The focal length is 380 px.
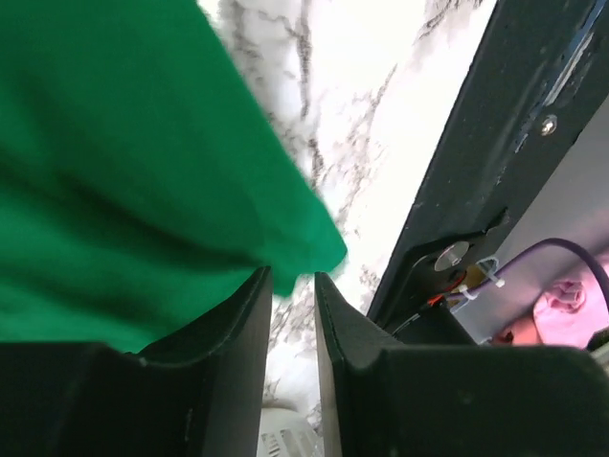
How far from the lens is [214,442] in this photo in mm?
70

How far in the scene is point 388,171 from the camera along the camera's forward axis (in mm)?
178

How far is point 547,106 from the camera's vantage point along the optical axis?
7.81 inches

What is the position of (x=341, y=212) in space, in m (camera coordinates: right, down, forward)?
(0.018, -0.008, 0.182)

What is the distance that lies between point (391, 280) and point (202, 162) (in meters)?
0.187

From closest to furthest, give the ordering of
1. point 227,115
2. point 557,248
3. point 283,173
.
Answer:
point 227,115
point 283,173
point 557,248

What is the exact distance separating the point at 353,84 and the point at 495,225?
0.634 ft

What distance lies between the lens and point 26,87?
0.286ft

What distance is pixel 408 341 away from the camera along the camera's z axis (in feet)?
0.962

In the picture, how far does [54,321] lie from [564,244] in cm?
33.8

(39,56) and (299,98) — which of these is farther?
(299,98)

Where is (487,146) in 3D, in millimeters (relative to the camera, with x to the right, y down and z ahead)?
(99, -45, 202)

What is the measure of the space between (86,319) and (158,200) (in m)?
0.055

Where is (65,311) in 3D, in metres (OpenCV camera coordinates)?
(-0.083, 0.029, 0.129)

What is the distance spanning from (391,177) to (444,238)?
100 mm

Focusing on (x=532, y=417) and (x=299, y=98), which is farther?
(x=299, y=98)

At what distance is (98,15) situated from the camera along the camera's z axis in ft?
0.275

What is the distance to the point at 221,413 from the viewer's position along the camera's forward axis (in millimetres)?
72

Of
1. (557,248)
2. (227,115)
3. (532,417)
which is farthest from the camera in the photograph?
(557,248)

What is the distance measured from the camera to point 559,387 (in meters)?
0.030

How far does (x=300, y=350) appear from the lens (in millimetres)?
278

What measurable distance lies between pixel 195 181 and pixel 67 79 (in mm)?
45

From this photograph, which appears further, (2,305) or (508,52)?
(508,52)
